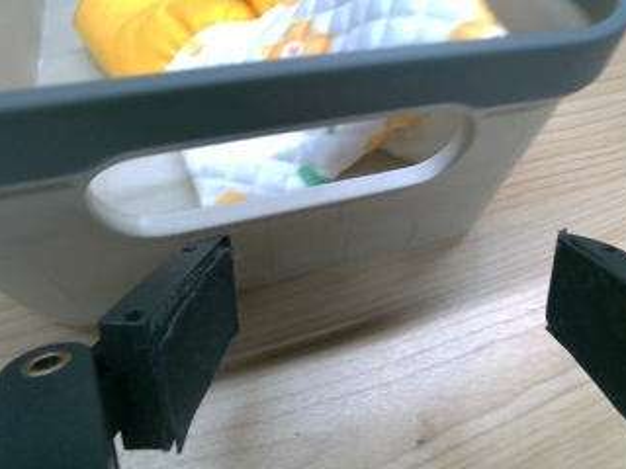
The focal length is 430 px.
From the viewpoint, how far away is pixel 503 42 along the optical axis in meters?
0.08

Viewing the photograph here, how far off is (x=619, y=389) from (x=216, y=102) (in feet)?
0.29

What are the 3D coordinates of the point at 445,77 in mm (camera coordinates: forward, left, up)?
(83, -27, 32)

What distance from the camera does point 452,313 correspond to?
0.15 m

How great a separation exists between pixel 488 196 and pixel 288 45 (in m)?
0.09

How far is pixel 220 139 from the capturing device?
0.267 ft

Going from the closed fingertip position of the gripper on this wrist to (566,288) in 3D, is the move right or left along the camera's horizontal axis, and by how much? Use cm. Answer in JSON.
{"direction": "right", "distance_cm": 3.5}

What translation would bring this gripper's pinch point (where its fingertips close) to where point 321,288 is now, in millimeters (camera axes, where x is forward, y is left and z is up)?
(40, 16, -12)

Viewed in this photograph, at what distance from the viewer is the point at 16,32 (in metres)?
0.20

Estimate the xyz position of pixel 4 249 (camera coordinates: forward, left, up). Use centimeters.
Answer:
(9.8, 6.7, -0.3)

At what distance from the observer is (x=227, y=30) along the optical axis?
0.565 feet

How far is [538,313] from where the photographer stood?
14.7cm

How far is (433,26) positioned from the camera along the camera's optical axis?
0.12 m

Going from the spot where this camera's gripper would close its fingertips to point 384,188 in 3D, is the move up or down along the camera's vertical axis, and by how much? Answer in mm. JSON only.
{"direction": "up", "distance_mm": 20}

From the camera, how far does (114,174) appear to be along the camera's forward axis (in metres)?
0.17

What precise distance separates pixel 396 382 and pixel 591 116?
18.4 centimetres

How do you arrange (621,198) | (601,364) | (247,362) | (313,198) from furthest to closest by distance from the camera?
(621,198)
(247,362)
(313,198)
(601,364)

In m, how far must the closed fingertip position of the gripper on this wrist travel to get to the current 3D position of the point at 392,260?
0.05

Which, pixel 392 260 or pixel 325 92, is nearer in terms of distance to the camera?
pixel 325 92

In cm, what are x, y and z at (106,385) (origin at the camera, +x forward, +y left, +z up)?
(6.5, 3.0, -2.2)

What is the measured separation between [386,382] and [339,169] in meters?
0.07

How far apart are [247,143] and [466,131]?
3.24 inches

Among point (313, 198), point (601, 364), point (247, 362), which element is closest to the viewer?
point (601, 364)

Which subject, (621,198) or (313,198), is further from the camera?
(621,198)

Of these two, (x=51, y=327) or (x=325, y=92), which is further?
(x=51, y=327)

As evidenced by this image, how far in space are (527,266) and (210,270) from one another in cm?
12.8

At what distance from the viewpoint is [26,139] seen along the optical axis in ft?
0.23
